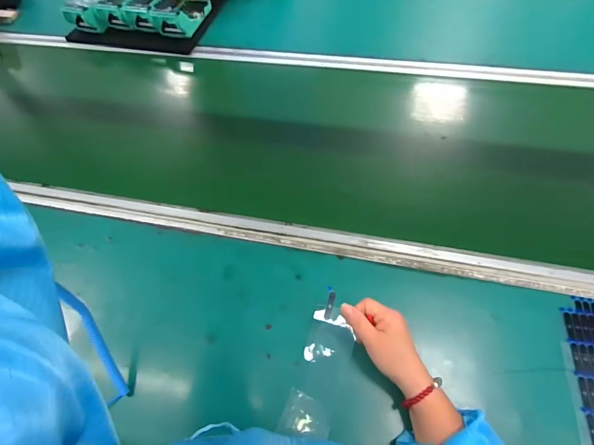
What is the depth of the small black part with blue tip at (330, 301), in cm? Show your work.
Opposite edges: (330, 287), (325, 320)
Physical size ≈ 4.2 cm
Size in the image = √((330 - 325)² + (320 - 287)²) = 33 px
Focal length ≈ 350 px
Distance = focal length · physical size / size in the image = 350 · 4.2 / 33 = 44.5 cm
